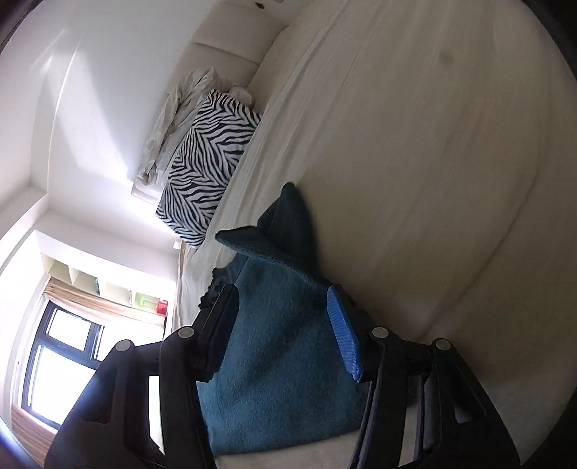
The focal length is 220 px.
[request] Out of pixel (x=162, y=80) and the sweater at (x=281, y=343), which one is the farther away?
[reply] Pixel (x=162, y=80).
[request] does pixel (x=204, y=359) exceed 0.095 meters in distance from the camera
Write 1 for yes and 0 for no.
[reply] 0
